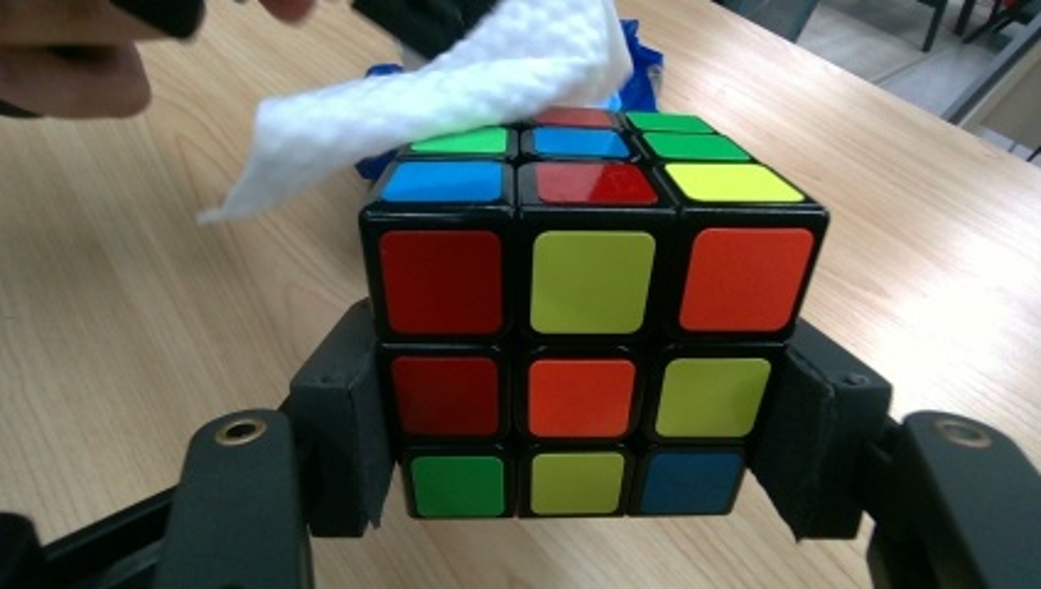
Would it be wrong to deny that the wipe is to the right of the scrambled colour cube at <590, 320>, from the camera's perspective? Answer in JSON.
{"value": "no"}

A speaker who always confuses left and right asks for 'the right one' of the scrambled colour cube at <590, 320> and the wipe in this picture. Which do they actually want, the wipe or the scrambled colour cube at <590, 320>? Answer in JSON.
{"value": "the wipe"}

